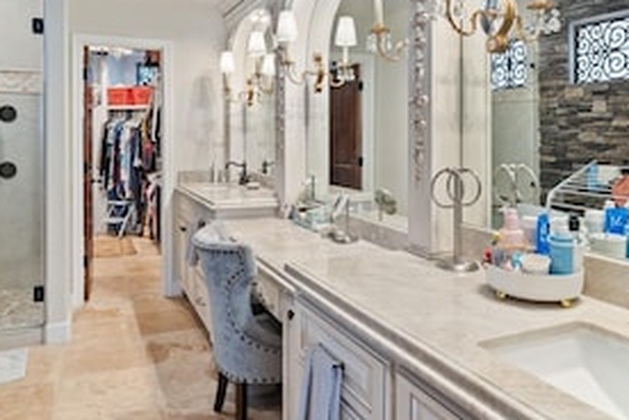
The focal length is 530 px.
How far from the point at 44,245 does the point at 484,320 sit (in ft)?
10.5

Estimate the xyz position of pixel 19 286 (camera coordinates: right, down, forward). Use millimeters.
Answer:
(-2218, 535, 3986)

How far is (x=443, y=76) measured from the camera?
1.91 metres

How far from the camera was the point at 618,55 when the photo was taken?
1906 mm

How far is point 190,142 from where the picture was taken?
14.8ft

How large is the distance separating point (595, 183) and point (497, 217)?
35 cm

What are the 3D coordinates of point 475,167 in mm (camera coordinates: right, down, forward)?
(599, -177, 1998)

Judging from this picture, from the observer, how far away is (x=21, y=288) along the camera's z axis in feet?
13.0

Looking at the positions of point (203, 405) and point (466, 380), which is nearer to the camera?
point (466, 380)

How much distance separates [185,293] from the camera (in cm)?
430

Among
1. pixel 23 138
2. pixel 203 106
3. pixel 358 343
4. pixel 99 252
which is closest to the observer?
pixel 358 343

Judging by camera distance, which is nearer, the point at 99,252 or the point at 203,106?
the point at 203,106

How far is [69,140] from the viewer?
3777 mm

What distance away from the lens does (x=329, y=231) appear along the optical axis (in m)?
2.71

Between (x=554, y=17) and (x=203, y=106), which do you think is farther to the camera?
(x=203, y=106)

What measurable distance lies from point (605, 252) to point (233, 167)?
328 centimetres

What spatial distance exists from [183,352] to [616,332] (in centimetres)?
276

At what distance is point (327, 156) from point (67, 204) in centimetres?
187

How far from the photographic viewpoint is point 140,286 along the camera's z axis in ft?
16.0

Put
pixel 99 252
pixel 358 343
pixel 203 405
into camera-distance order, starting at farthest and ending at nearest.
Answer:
pixel 99 252
pixel 203 405
pixel 358 343

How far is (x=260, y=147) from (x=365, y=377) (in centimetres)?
297

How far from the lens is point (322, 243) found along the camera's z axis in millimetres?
2568

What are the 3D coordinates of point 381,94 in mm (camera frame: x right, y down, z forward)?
(372, -669, 2917)
